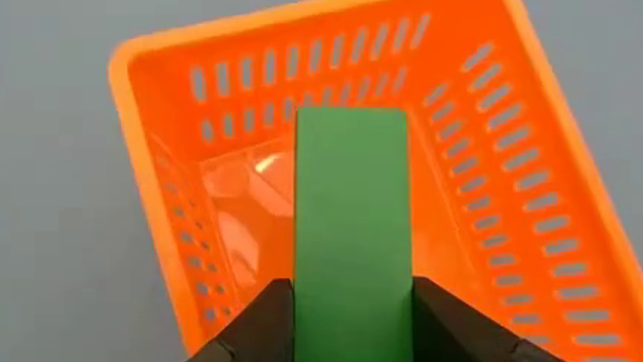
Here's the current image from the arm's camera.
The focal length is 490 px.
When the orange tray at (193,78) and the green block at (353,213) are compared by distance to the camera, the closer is the green block.
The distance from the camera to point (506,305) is 16.1 cm.
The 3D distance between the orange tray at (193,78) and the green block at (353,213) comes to 6.2 cm.
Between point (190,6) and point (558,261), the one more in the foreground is point (558,261).
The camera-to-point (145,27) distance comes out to 17.9 cm.
